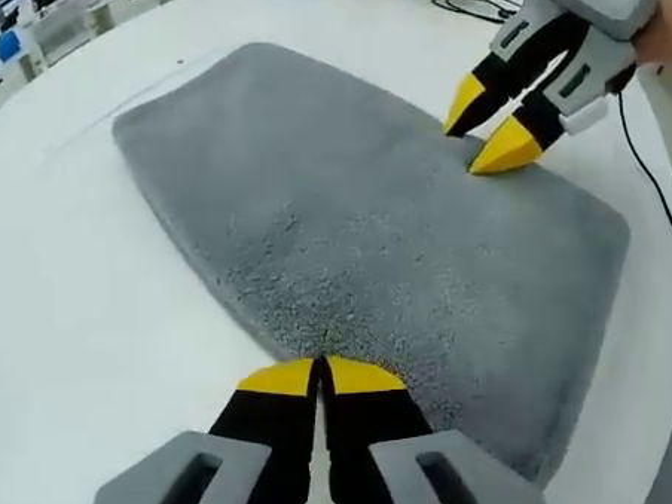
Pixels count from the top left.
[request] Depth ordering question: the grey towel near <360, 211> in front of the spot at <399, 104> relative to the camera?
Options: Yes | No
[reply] Yes
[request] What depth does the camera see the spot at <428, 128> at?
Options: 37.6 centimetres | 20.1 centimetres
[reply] 20.1 centimetres
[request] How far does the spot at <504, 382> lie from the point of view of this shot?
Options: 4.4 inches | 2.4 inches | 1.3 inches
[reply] 4.4 inches
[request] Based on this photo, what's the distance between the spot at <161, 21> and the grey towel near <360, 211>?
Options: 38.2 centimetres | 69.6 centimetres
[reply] 69.6 centimetres
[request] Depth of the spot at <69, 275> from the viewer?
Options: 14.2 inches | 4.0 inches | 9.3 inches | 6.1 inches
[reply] 6.1 inches
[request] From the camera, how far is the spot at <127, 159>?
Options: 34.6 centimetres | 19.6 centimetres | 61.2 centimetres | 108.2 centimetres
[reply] 19.6 centimetres
